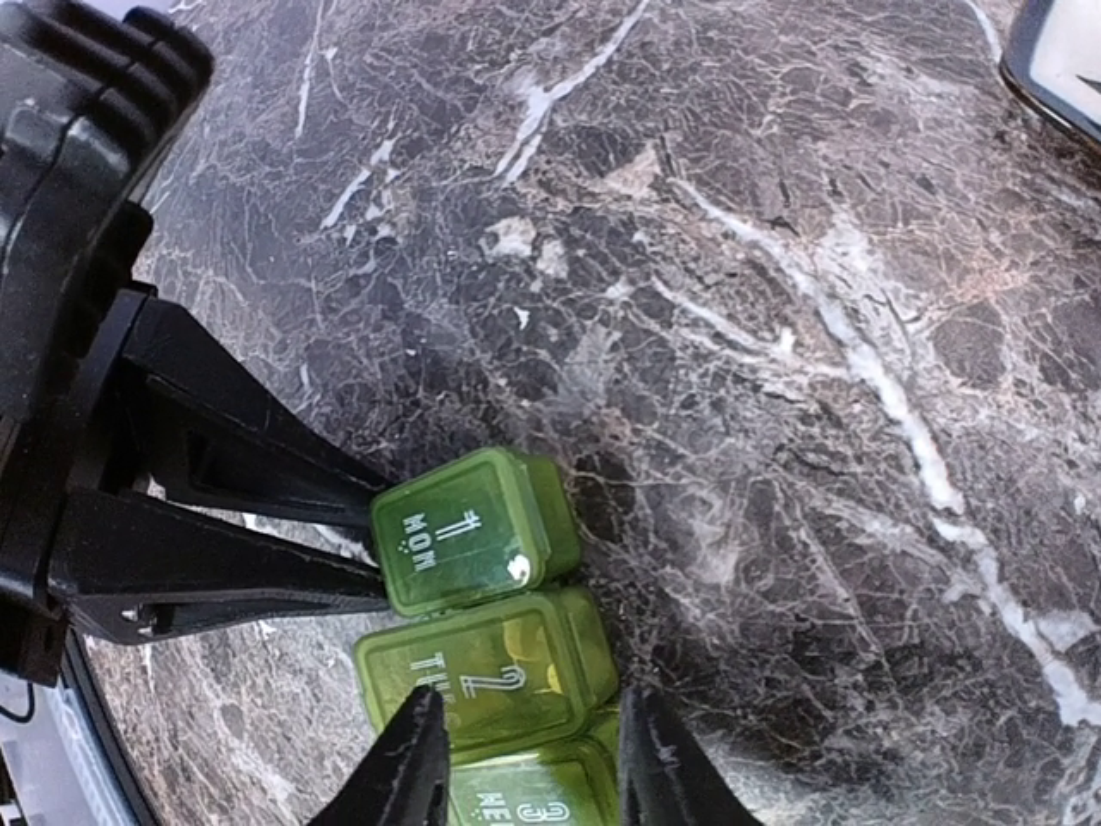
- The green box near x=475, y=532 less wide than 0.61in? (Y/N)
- N
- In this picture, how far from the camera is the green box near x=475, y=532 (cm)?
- 11.2cm
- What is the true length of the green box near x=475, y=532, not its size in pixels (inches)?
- 1.7in
